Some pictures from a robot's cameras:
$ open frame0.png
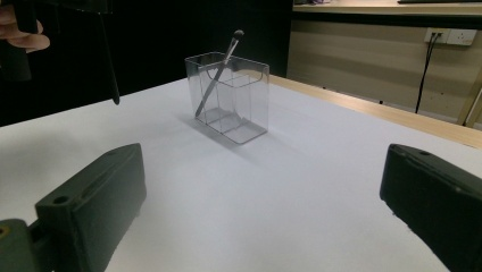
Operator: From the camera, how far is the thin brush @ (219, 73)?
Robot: 14.9 inches, roughly.
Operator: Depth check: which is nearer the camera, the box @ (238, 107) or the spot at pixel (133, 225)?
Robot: The spot at pixel (133, 225), I think.
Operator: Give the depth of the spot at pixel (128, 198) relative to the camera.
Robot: It's about 3.0 inches away.
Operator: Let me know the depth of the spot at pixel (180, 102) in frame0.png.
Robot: 19.1 inches.
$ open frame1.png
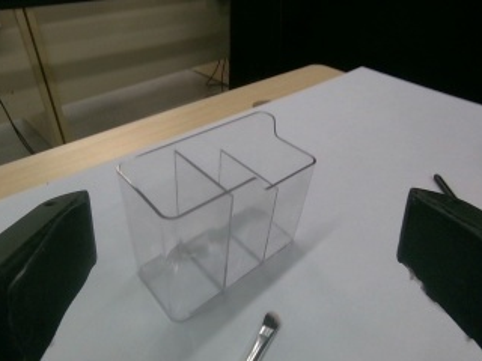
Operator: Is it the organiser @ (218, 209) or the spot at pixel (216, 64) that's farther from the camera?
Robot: It would be the spot at pixel (216, 64).
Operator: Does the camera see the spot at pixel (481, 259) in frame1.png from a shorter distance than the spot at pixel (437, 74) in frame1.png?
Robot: yes
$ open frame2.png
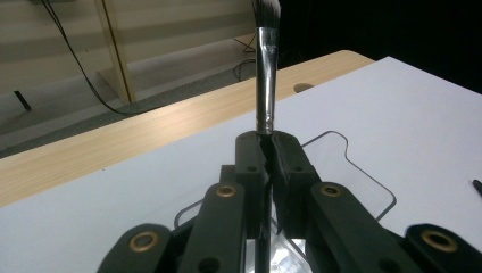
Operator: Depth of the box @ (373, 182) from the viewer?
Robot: The depth is 6.5 inches.
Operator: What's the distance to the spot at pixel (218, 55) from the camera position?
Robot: Depth: 79.7 inches.
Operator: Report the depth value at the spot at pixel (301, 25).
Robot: The depth is 54.1 inches.
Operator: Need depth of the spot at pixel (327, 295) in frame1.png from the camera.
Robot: Looks like 9.8 inches.
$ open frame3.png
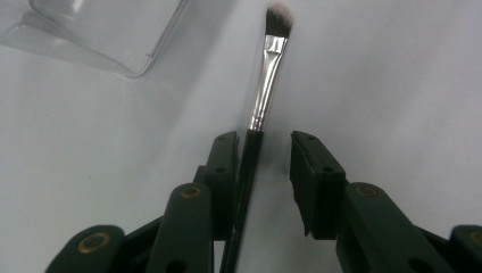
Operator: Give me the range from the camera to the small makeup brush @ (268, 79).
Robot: I'd say 4.3 inches.
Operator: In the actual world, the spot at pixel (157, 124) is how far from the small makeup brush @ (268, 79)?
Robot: Approximately 2.1 inches.
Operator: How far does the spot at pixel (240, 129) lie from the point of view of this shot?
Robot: 4.4 inches.
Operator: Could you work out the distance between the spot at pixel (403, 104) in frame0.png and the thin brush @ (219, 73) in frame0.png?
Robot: I get 52.3 inches.
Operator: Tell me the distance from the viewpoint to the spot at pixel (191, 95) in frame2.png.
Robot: The spot at pixel (191, 95) in frame2.png sits about 61.5 inches away.
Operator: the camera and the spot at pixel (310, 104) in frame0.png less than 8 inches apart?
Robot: no
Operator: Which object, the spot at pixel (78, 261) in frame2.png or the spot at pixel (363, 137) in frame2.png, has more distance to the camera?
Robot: That's the spot at pixel (363, 137) in frame2.png.
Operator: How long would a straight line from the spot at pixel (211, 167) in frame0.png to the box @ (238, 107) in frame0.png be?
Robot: Somewhere around 3.3 inches.
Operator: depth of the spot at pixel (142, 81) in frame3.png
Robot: Maybe 4.3 inches.
